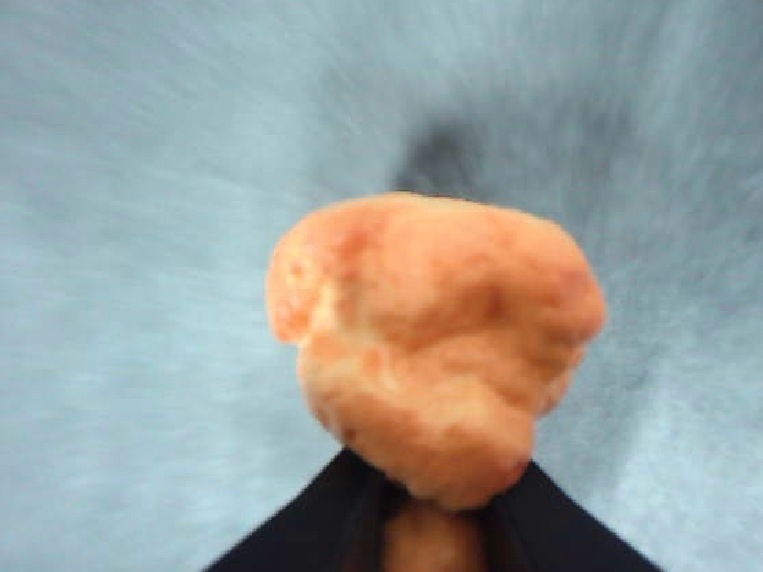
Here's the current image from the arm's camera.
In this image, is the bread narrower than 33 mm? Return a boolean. false
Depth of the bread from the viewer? 88 mm
